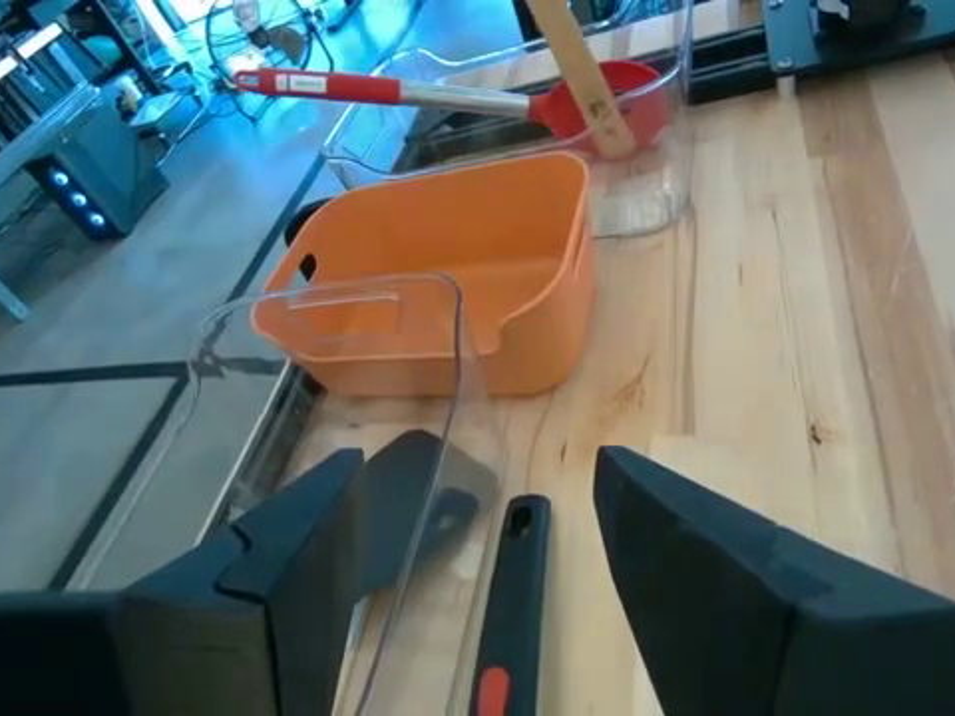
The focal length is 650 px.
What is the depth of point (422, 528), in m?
0.322
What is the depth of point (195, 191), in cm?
326.1
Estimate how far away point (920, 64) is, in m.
0.437
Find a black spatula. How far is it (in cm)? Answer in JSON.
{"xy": [504, 607], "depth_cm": 27.5}
